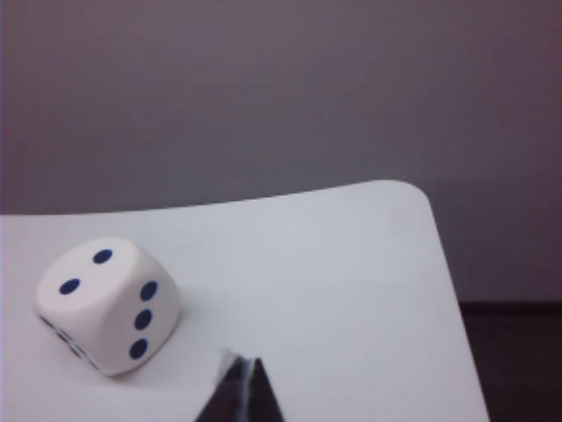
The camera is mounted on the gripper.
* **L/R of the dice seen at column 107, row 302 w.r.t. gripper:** Left.
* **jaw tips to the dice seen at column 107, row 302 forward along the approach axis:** 146 mm.
